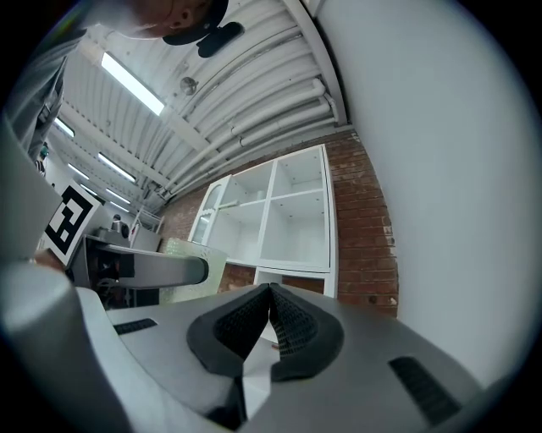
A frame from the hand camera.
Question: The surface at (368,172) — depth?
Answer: 28.8 in

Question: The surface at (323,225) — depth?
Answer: 26.5 in

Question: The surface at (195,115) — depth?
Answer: 52.0 in

